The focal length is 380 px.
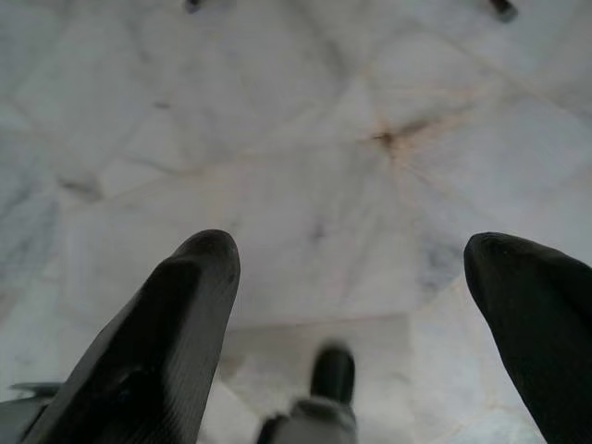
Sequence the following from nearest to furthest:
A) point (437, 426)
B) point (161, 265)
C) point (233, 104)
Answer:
point (161, 265) → point (437, 426) → point (233, 104)

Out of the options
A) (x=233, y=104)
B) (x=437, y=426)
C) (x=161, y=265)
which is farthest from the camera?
(x=233, y=104)

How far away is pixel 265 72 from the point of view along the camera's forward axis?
31.68 inches

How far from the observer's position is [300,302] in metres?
0.67

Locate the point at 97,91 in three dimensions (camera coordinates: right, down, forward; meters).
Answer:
(-0.454, -0.291, 0.848)

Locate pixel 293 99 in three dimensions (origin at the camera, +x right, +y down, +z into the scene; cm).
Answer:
(-0.3, -24.7, 77.3)

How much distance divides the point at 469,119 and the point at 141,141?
0.68m

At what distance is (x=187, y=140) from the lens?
80.7 centimetres

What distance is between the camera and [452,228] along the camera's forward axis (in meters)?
0.64

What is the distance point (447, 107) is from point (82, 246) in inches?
31.70

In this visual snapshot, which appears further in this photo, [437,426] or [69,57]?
[69,57]

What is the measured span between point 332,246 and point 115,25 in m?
0.72

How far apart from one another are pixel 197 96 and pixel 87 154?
0.932 ft

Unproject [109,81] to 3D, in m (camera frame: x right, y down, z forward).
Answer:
(-0.425, -0.312, 0.846)

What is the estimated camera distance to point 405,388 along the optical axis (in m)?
0.61

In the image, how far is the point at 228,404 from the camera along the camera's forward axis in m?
0.66

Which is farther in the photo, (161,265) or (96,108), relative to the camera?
(96,108)

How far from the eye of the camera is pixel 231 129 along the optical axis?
2.601ft

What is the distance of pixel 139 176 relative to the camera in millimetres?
813

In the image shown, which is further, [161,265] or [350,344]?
[350,344]

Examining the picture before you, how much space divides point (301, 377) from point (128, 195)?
1.727 feet

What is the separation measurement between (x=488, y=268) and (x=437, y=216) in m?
0.60

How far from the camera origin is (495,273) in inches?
3.38
